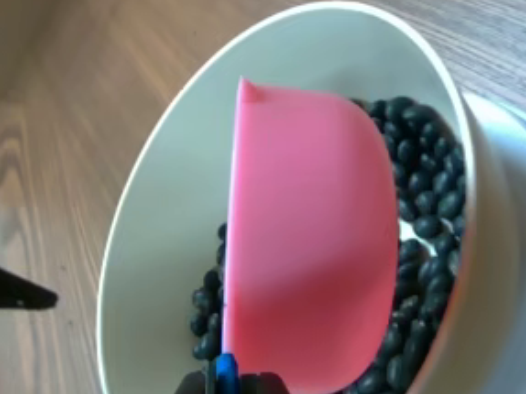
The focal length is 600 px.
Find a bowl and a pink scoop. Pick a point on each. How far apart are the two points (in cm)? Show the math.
Bowl: pixel (341, 48), depth: about 21.5 cm
Pink scoop: pixel (312, 195), depth: about 12.2 cm
Offset in the image plane: about 5.6 cm
Depth offset = 21.5 - 12.2 = 9.3 cm
Total distance = sqrt(offset in the image plane^2 + depth offset^2) = sqrt(5.6^2 + 9.3^2) = 10.9 cm
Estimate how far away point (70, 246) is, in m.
0.536
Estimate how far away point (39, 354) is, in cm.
51.6
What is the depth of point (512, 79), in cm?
25.4
